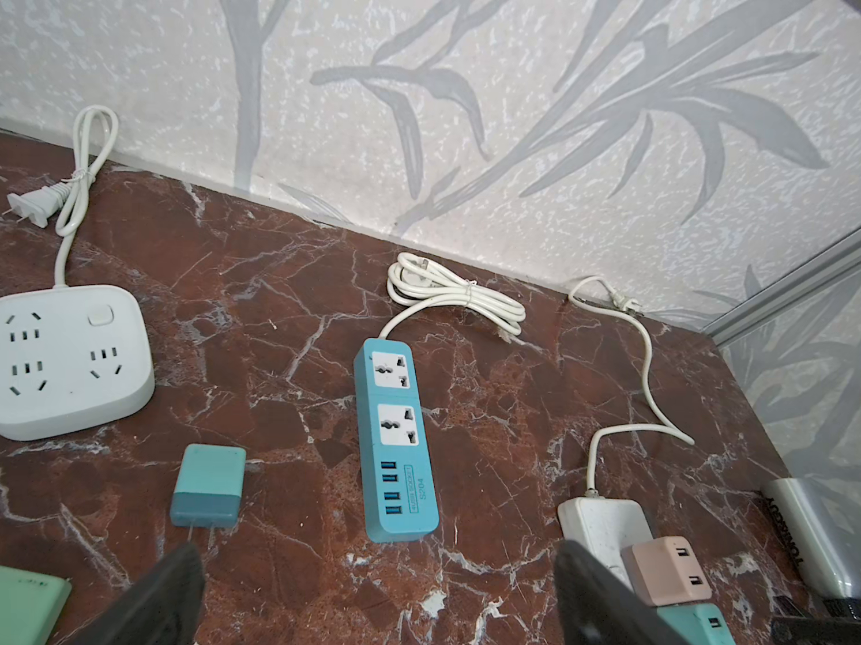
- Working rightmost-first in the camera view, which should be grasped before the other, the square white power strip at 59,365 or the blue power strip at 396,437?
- The blue power strip.
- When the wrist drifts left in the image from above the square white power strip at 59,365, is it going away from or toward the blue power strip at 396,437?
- Away from.
